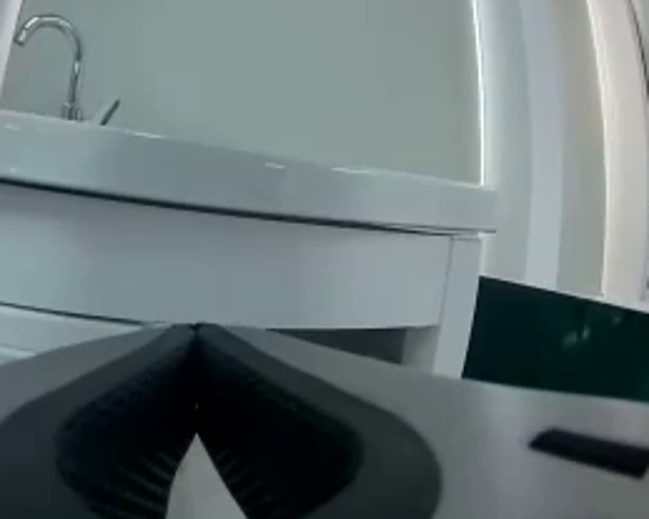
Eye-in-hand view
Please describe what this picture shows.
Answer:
The picture shows black gripper fingers over a grey surface, with a white counter bearing a curved metal fixture behind them and a dark green area to the right.
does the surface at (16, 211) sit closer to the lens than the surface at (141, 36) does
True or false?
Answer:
true
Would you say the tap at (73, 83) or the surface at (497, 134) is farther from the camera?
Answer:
surface at (497, 134)
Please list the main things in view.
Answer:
Tap, white counter, dark green panel, small black object, grey surface, black gripper fingers
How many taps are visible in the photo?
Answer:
There is one tap visible.
